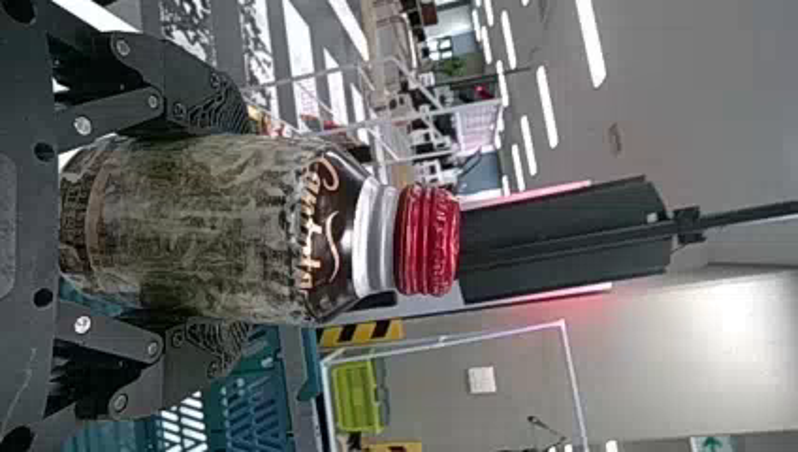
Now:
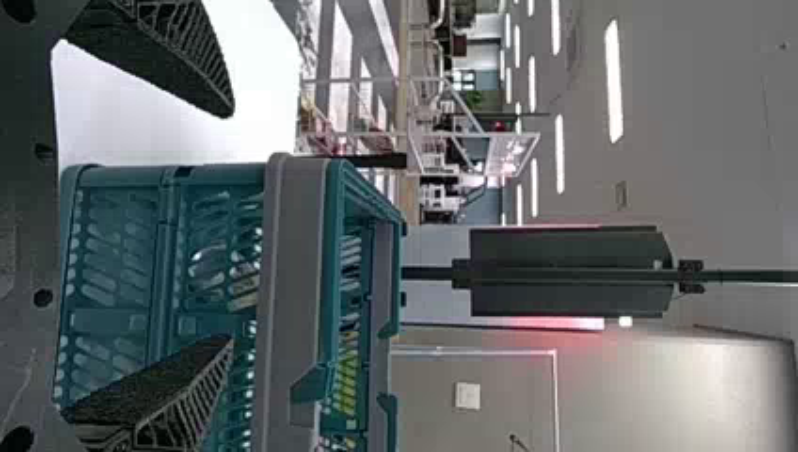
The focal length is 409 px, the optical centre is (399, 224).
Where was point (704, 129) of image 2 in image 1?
[689, 55]
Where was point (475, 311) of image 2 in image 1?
[469, 300]
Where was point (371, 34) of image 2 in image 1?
[331, 22]
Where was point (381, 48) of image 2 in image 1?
[344, 33]
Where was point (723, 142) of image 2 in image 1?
[711, 66]
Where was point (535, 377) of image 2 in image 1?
[547, 349]
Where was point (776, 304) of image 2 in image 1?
[790, 230]
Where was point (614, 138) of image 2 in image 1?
[597, 82]
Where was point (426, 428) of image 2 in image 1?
[446, 419]
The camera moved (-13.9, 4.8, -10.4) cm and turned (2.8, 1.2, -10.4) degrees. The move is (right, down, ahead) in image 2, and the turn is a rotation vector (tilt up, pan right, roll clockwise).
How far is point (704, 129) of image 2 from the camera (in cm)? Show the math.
Match in image 1: (689, 55)
Lens distortion: small
Without the rotation = (689, 55) rotated by (-2.8, -1.2, 10.4) degrees = (695, 132)
Disparity in x = 695 − 704 = -9 px, too small to triangulate
Depth ≈ 278.9 cm
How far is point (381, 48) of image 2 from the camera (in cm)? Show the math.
Match in image 1: (344, 33)
Lens distortion: small
Without the rotation = (344, 33) rotated by (-2.8, -1.2, 10.4) degrees = (370, 49)
Disparity in x = 370 − 381 = -11 px
Pixels from centre = 370 − 399 = -29 px
Depth = (focal length × move right − pixels from centre × move ahead) / disparity = (409 × (-13.9) − (-29) × (-10.4)) / (-11) = (-5685.1 − 301.6) / (-11) = -5986.7 / (-11) = 544.2 cm
